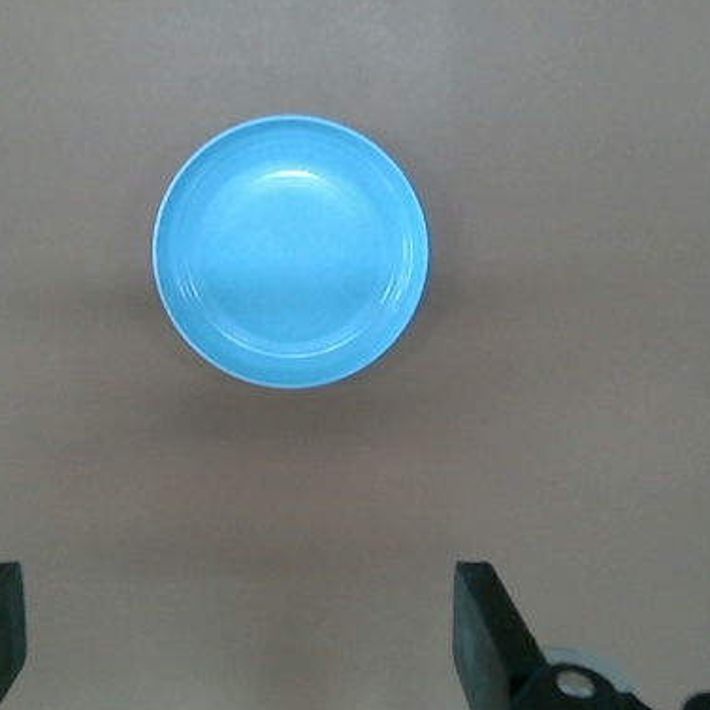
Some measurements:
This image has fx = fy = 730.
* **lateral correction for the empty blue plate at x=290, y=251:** Right.
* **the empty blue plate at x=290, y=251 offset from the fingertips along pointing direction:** 384 millimeters.
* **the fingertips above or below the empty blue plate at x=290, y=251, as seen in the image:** Below.
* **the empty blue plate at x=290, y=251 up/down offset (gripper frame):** 66 millimeters up.
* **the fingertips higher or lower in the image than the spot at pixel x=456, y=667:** Higher.
